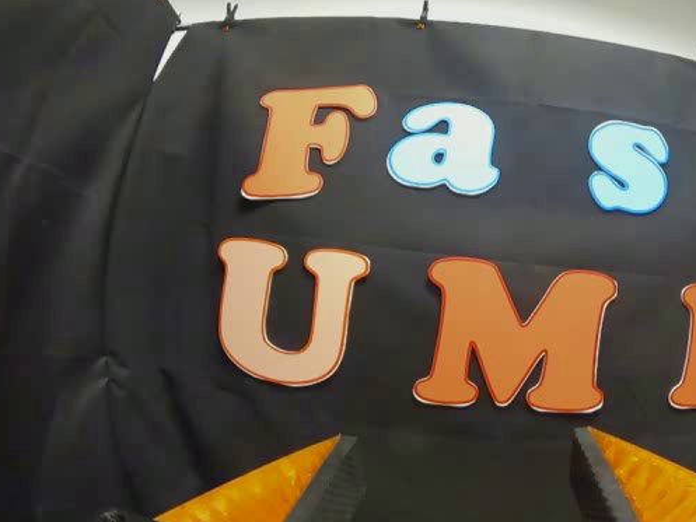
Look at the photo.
Range to the spot at pixel <560, 38>?
A) 19.4 inches
B) 5.2 inches
C) 37.6 inches
D) 10.0 inches
C
Range to the spot at pixel <430, 297>?
A) 32.6 inches
B) 17.5 inches
A
Range to the spot at pixel <590, 11>?
A) 224.5 inches
B) 62.7 inches
C) 146.8 inches
D) 95.9 inches
B
Range to the spot at pixel <579, 130>?
A) 34.3 inches
B) 57.0 inches
C) 94.7 inches
A
Range to the spot at pixel <226, 242>?
A) 37.4 inches
B) 66.7 inches
A
Range to the spot at pixel <371, 333>?
A) 15.8 inches
B) 144.1 inches
C) 68.9 inches
D) 33.0 inches
D
Find the distance between the spot at pixel <590, 11> and the spot at pixel <226, 242>.
A) 153.9 inches
B) 78.8 inches
B
Is the spot at pixel <100, 286> less than 20 inches out from the lens?
A) No
B) Yes
A
